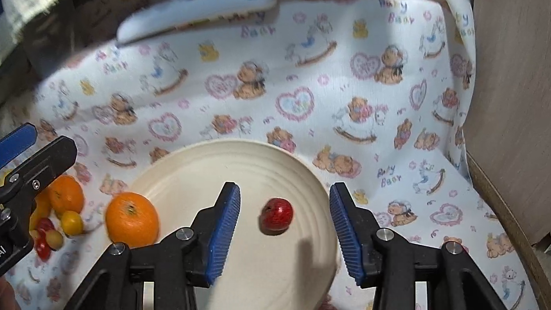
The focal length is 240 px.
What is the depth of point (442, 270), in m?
0.055
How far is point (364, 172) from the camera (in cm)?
23.0
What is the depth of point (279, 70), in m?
0.205
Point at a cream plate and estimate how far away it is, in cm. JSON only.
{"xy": [275, 281], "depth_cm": 14.4}
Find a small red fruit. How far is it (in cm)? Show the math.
Position in the image: (277, 214)
Endpoints: (261, 211), (292, 219)
Span in the image = sqrt((292 - 261)^2 + (219 - 211)^2) = 32 px
True span: about 2.3 cm
Depth = focal length * true span / span in the image = 240 * 2.3 / 32 = 17.2 cm
